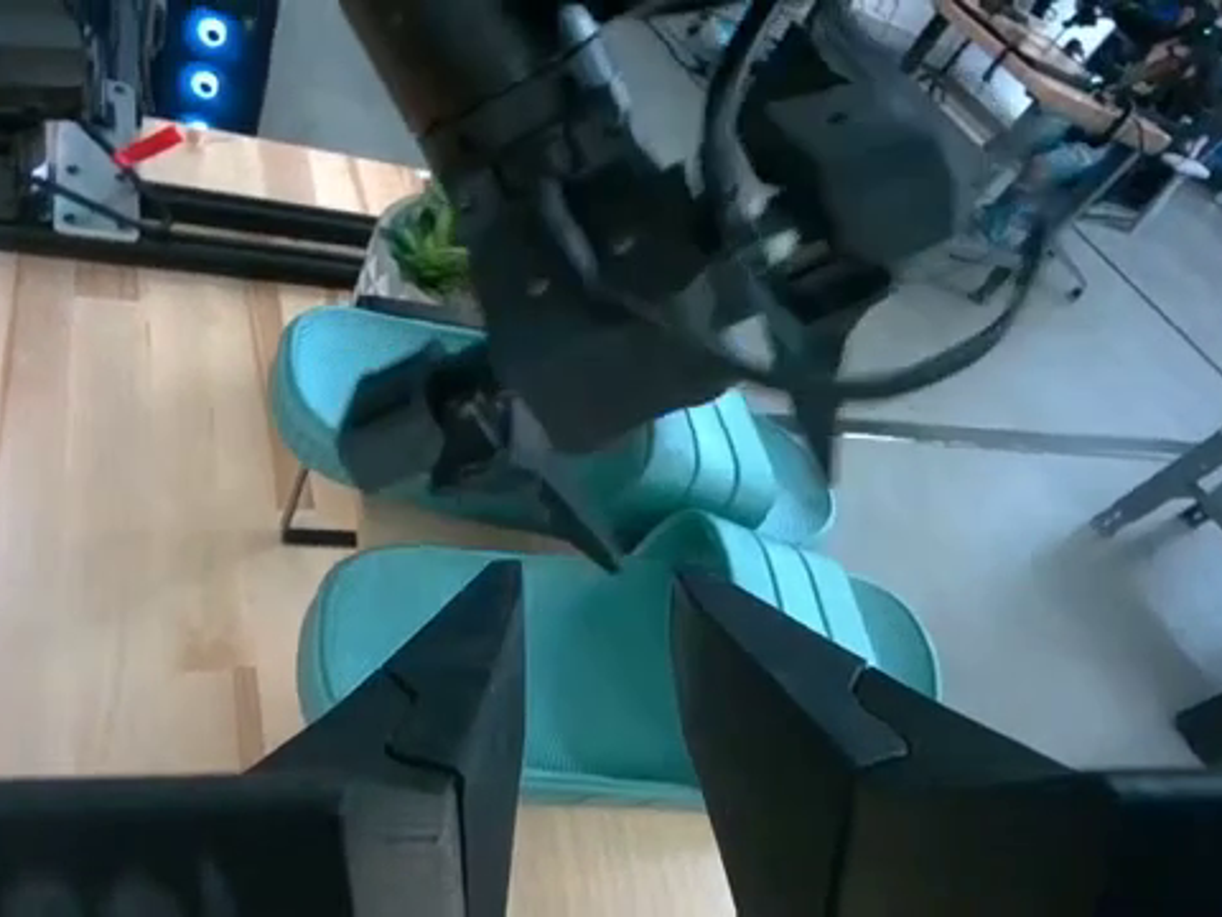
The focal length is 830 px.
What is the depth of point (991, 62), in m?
2.88
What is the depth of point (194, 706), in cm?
39.3
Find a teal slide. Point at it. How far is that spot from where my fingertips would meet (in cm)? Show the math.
Where the fingertips would meet: pixel (619, 595), depth ≈ 10.9 cm
Teal slide: pixel (607, 755), depth ≈ 26.4 cm
Ahead = object depth − fingertip depth = 26.4 − 10.9 = 15.5 cm
Right of the fingertips ≈ 1.1 cm
Down from the fingertips ≈ 7.8 cm
Distance = √(ahead² + right² + down²) = √(15.5² + 1.1² + 7.8²) = 17.4 cm
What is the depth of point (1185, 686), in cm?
220.2
